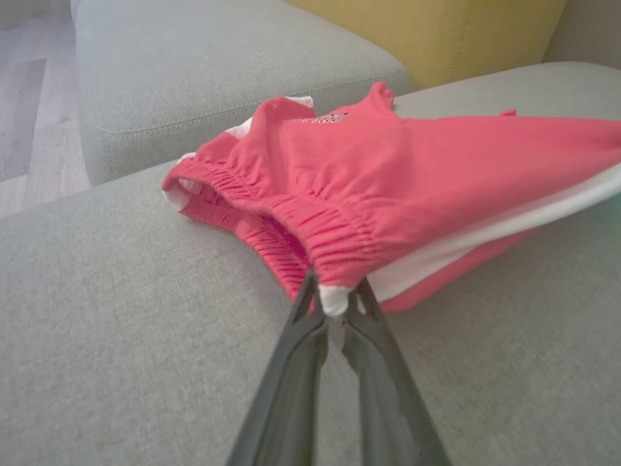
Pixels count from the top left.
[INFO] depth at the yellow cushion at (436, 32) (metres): 0.554
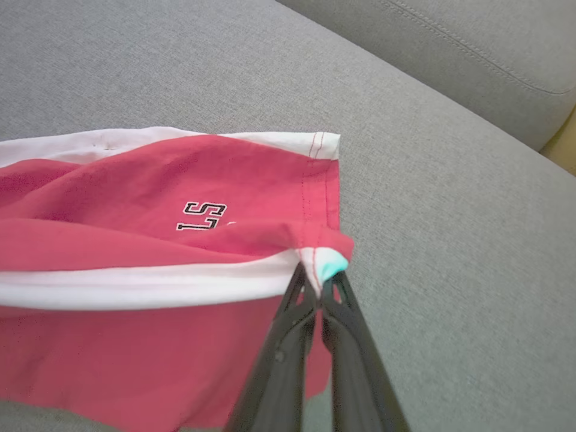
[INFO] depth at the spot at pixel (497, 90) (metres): 0.365
